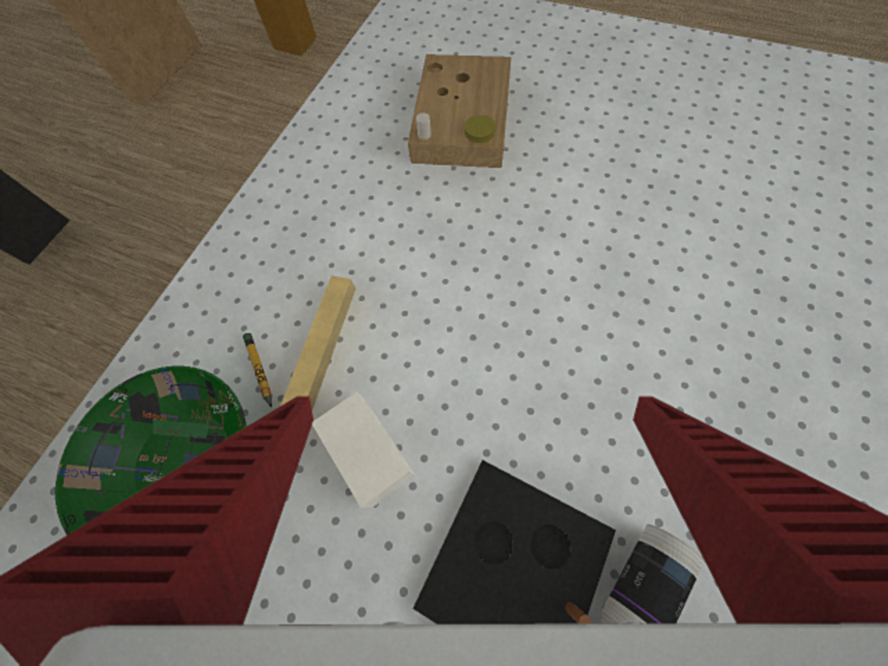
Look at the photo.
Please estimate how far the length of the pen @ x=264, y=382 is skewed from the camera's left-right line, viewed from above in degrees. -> 63 degrees
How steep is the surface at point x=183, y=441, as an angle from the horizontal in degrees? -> 0 degrees
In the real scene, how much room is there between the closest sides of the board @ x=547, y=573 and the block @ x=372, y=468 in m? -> 0.048m
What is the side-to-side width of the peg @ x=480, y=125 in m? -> 0.036m
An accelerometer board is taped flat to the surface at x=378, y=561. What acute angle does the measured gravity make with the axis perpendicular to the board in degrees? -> 0 degrees
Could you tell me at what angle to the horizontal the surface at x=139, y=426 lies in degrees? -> 44 degrees
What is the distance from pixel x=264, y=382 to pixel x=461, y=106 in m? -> 0.398m
